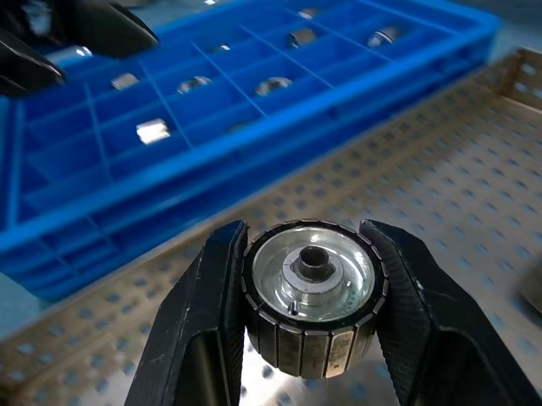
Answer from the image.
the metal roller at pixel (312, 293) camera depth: 7.2 cm
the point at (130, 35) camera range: 16.8 cm
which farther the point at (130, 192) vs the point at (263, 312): the point at (130, 192)
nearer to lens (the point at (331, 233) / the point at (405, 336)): the point at (405, 336)
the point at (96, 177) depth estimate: 21.9 cm
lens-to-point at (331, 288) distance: 7.3 cm
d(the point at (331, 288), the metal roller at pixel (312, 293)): 0.4 cm
